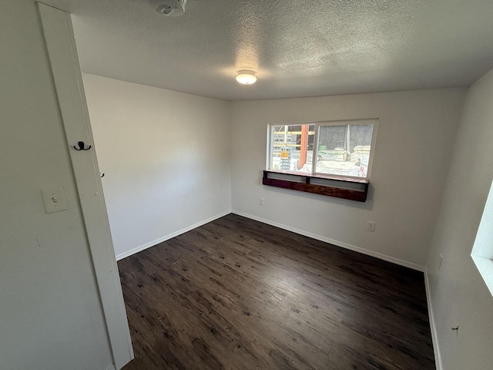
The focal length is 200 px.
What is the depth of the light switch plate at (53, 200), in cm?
99.6
